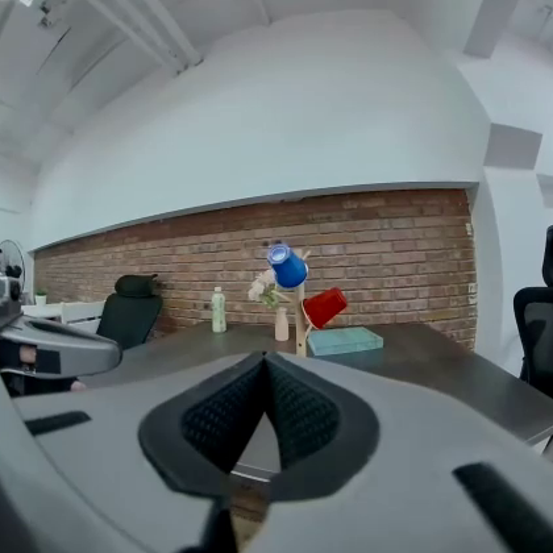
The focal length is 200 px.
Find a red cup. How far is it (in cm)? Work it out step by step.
Location: (319, 308)
Endpoints: (307, 316), (344, 298)
Size in the image = √((344 − 307)² + (316 − 298)²) = 41 px
Real size ≈ 8.2 cm
Depth = focal length × real size ÷ size in the image = 200 × 8.2 ÷ 41 = 40.0 cm
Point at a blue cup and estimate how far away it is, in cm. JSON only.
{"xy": [290, 269], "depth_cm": 38.0}
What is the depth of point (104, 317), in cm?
110.7
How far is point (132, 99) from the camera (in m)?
1.535
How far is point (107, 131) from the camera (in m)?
1.614
